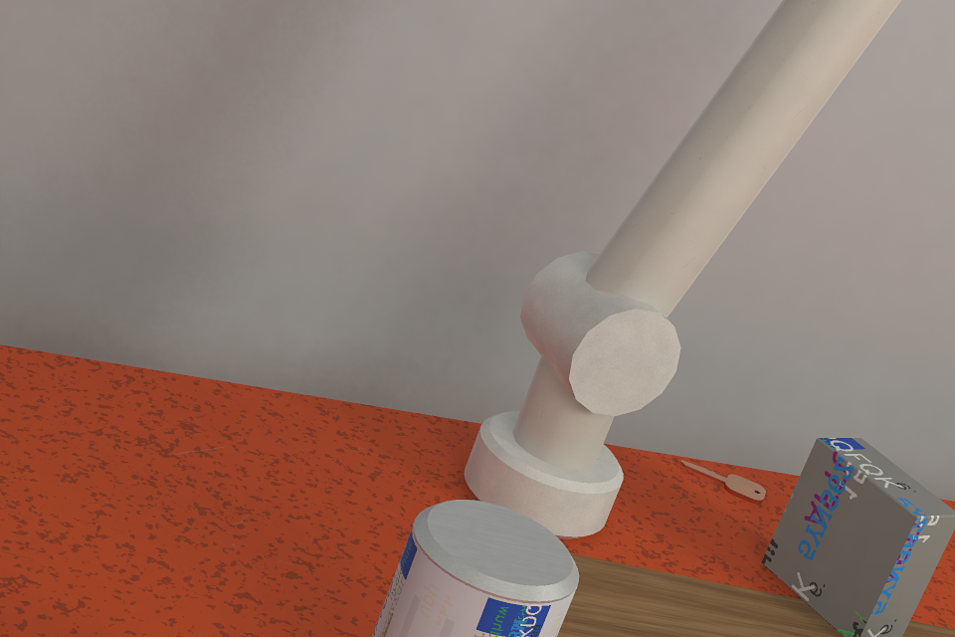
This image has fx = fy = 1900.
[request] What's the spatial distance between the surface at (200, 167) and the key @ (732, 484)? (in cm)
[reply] 37.3 centimeters
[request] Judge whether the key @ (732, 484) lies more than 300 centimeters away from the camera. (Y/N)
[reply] N
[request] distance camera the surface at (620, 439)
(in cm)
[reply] 133.3 centimeters
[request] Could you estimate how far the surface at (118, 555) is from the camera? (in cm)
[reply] 85.1 centimeters
